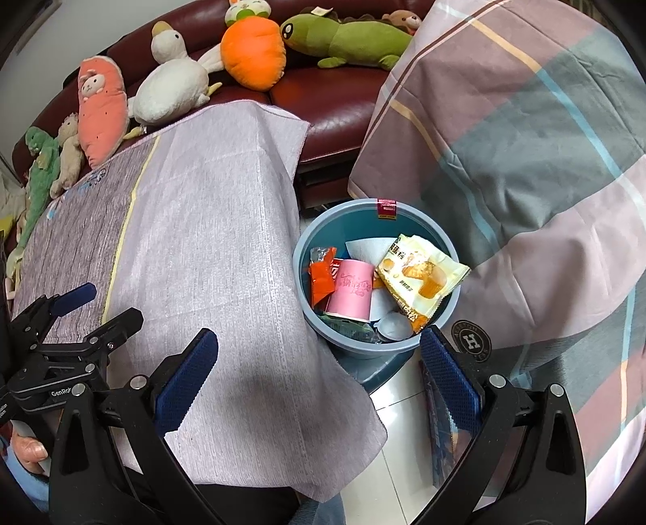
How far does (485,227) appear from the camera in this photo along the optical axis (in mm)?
261

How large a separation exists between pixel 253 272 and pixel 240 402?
0.436 feet

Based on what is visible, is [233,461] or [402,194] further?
[402,194]

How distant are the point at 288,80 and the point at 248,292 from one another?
0.765 m

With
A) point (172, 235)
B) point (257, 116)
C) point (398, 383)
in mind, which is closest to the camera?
point (172, 235)

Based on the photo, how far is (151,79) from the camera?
0.479m

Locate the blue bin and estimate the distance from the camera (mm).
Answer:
(307, 243), 349 mm

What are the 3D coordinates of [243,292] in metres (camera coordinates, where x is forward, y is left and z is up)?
(0.245, 0.078, -0.033)

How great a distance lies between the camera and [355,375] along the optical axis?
460 mm

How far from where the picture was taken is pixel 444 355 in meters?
0.082

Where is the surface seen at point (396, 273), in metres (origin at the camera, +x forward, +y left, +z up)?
(0.317, -0.101, -0.017)

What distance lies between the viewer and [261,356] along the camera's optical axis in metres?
0.214

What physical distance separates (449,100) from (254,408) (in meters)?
0.417

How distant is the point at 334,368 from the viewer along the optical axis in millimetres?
309

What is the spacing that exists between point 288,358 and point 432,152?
1.054 ft

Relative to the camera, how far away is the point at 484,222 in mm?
259

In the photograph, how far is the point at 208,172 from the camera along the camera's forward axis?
1.132 ft

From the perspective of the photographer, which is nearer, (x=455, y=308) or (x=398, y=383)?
(x=455, y=308)
